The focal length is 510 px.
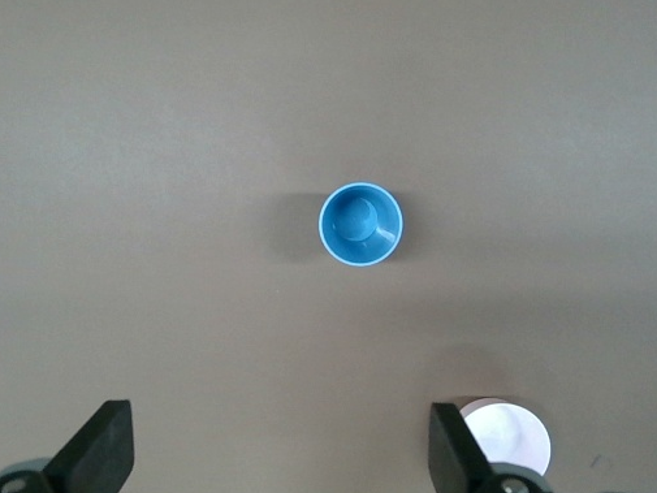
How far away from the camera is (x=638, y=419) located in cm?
63.8

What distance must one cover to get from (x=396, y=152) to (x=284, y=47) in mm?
180

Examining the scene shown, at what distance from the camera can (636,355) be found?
630mm

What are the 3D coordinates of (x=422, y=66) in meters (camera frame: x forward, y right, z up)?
(0.591, 0.109, 0.210)

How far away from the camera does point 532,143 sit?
602 mm

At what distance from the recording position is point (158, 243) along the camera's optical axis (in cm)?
60.7

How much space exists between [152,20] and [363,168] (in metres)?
0.303

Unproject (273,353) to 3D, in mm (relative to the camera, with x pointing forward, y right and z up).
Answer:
(623, -68, -132)

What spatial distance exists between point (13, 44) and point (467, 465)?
2.234ft

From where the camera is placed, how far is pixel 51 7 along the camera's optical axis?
57.6 cm

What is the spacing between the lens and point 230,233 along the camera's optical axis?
607 millimetres

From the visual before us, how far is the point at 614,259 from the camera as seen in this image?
24.30 inches

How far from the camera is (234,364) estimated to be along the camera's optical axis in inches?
24.57

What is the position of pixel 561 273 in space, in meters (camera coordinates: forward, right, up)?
(0.618, 0.282, -0.033)

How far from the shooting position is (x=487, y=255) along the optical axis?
0.615 meters

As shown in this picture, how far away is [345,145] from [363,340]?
0.238 meters

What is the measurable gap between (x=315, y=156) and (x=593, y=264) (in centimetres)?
36.1

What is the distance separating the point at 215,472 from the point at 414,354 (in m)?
0.295
